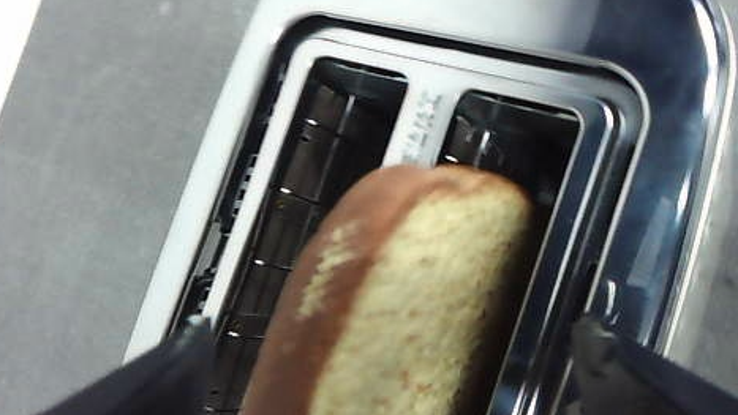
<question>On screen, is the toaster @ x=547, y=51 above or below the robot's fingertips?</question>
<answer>In the photo, the toaster @ x=547, y=51 is above the robot's fingertips.</answer>
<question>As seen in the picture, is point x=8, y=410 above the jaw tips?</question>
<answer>No.</answer>
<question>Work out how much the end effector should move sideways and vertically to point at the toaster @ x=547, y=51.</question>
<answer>Move 4.2 cm to the right and 4.0 cm up.</answer>
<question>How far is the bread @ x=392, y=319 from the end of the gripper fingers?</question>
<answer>3.5 cm in a straight line.</answer>
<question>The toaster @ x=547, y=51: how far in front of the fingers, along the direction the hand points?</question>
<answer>Something like 8.3 cm.</answer>
